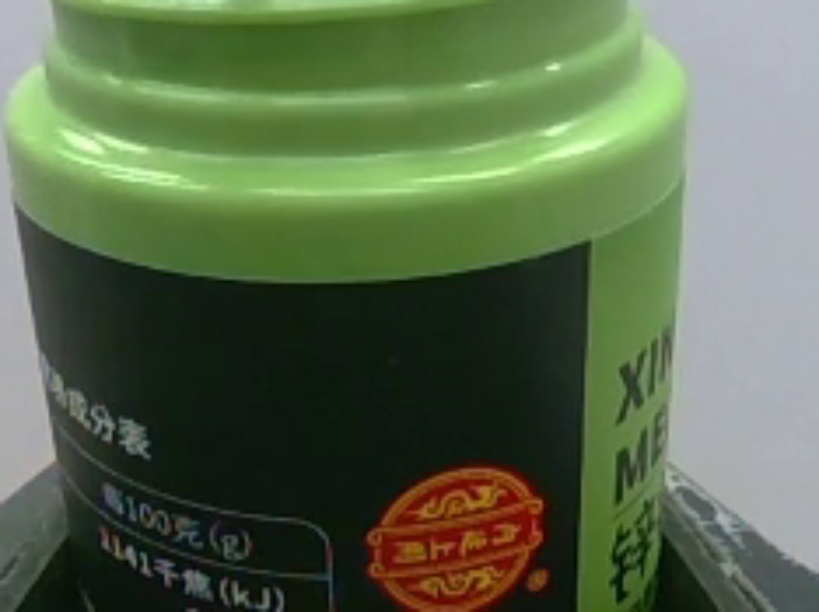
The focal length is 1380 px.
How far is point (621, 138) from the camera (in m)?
0.087
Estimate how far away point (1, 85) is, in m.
0.758
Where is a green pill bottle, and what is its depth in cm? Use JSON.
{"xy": [348, 124], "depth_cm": 8.1}
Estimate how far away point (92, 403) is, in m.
0.095
